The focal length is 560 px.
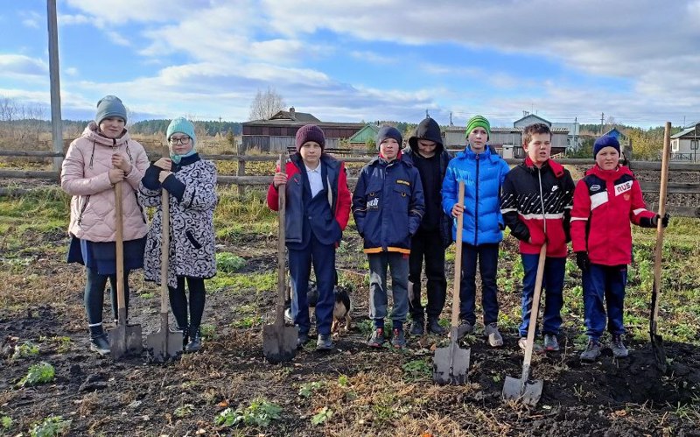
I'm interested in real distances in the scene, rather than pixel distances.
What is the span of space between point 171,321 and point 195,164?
71.8 inches

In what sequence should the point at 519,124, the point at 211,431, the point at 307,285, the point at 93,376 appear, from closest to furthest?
the point at 211,431
the point at 93,376
the point at 307,285
the point at 519,124

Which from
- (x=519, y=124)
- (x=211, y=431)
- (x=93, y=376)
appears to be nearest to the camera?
(x=211, y=431)

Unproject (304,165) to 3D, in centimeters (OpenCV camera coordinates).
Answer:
(-37, -44, 458)

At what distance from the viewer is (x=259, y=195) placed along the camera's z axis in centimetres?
1190

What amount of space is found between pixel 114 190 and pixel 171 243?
1.95 feet

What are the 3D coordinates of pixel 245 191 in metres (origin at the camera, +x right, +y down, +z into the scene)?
(-2.32, -0.60, 12.40)

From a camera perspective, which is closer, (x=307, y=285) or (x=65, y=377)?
(x=65, y=377)

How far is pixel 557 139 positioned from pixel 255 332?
5608cm

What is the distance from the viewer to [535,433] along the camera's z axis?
3281 millimetres

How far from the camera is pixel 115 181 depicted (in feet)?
13.8

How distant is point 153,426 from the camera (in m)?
3.35

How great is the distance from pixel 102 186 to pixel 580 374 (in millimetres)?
3779

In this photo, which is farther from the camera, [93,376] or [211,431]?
[93,376]

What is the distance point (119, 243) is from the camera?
4.25 m

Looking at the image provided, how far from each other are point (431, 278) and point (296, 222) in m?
1.35

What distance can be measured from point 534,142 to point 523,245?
2.76 ft

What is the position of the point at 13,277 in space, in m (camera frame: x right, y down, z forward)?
(-4.10, 0.71, 6.81)

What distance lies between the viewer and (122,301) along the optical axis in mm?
4328

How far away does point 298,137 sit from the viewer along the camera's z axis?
4.51 metres

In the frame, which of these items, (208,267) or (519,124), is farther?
(519,124)

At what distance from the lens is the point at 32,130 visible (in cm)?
3347

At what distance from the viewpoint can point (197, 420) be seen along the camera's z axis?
3398 mm
